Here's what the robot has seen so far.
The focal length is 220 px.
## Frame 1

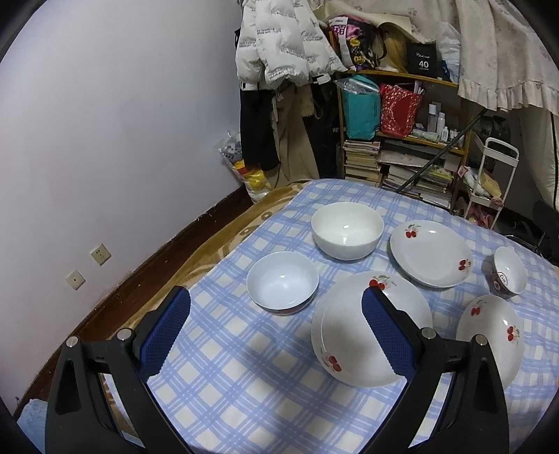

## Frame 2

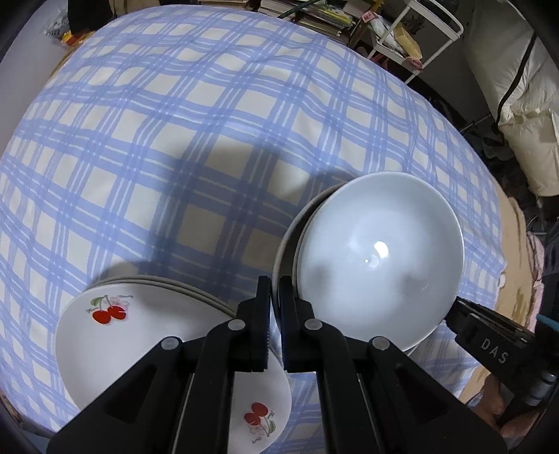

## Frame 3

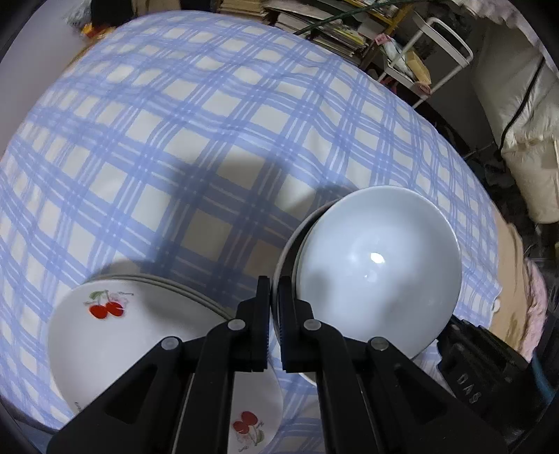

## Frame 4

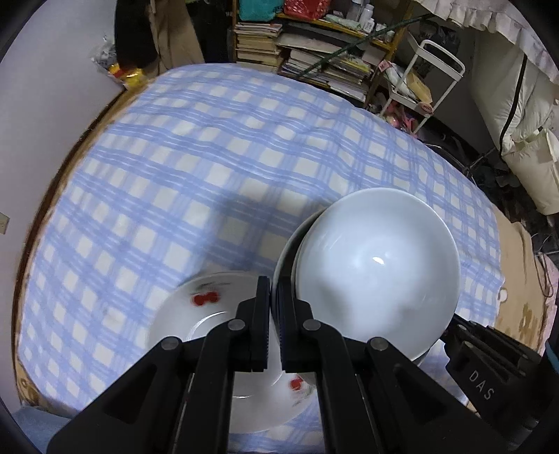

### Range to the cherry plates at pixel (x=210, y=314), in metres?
about 0.210 m

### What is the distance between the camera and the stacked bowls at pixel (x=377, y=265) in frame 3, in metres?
about 0.146 m

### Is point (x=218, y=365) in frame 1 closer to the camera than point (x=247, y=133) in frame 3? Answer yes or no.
no

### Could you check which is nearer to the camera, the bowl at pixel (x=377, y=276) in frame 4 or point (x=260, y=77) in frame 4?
the bowl at pixel (x=377, y=276) in frame 4

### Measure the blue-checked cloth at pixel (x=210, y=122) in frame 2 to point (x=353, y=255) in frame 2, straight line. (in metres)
about 0.149 m

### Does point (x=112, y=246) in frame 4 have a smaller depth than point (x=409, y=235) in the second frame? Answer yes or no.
no

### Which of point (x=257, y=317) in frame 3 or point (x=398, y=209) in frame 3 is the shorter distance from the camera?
point (x=257, y=317) in frame 3

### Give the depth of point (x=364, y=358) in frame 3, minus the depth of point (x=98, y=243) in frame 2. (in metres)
-0.064 m

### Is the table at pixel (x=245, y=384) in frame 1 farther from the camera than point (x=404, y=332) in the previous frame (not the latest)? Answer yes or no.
yes

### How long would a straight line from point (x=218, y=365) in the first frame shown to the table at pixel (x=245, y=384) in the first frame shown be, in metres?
about 0.052 m

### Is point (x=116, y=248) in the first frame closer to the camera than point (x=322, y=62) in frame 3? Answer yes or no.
no

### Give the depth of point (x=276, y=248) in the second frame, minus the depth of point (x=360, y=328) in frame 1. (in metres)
-0.129 m

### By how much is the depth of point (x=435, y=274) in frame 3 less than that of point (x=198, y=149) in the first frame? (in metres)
0.951 m

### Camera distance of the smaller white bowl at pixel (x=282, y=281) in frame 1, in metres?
about 0.373 m

